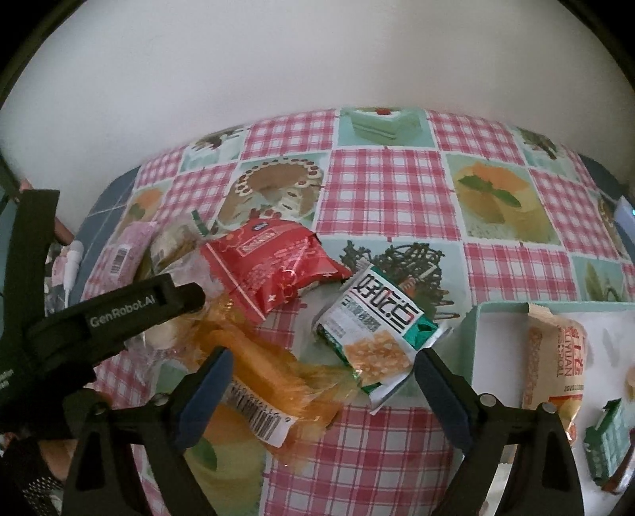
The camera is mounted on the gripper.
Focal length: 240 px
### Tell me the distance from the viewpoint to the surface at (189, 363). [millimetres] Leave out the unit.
134

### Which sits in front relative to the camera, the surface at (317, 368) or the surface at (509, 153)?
surface at (317, 368)

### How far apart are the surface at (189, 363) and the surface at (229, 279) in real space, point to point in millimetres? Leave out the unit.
62

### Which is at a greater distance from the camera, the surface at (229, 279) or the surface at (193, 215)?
surface at (193, 215)

